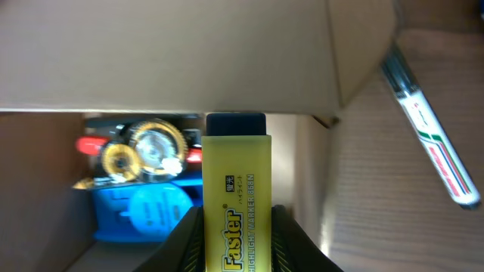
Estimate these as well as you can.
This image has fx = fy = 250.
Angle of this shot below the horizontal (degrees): 77
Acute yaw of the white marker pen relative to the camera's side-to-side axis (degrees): 58
